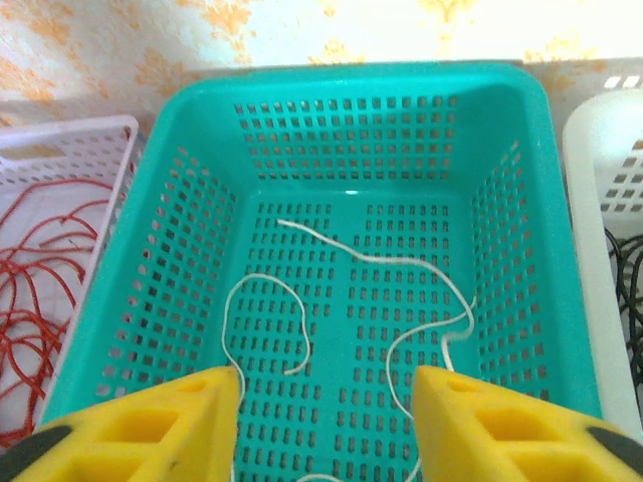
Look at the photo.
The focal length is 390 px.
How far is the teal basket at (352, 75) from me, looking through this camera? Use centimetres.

27.1

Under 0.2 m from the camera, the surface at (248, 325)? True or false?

False.

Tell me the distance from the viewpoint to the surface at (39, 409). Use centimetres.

30.7

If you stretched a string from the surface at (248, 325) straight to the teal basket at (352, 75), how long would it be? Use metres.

0.205

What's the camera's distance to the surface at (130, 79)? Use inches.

12.9

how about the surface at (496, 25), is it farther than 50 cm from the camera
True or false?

False.

